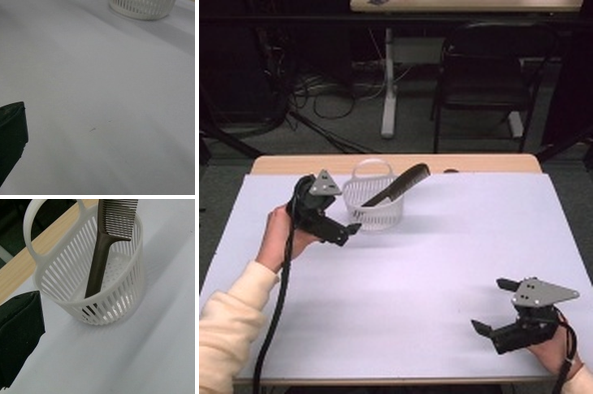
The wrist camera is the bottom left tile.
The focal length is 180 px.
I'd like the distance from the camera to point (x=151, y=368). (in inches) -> Estimated at 8 in.
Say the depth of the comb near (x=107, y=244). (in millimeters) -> Roughly 203 mm.
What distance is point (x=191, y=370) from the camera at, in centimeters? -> Somewhere near 19 cm.
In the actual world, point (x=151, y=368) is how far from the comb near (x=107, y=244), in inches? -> Around 6 in.
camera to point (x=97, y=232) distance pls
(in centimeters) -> 20 cm from the camera.
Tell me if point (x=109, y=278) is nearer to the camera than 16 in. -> Yes
